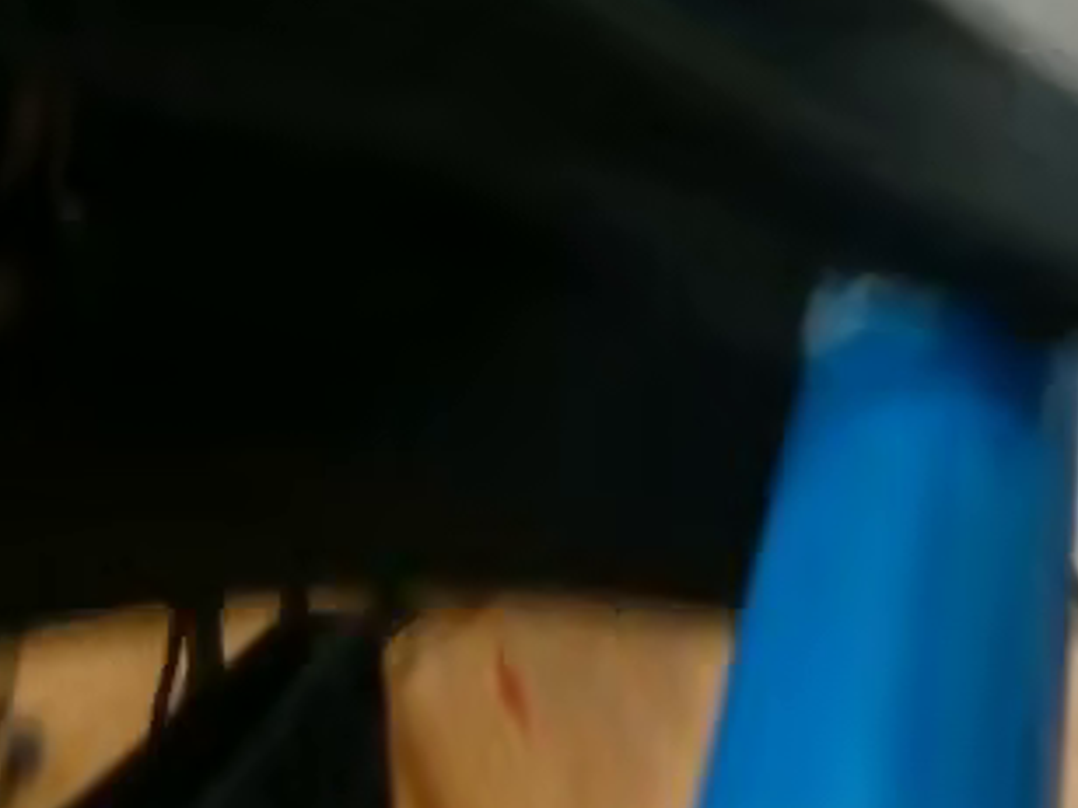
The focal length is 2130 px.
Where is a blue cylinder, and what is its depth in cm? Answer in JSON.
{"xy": [890, 736], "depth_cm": 10.2}
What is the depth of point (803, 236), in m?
0.128
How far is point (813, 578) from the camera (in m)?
0.114
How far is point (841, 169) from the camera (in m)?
0.127
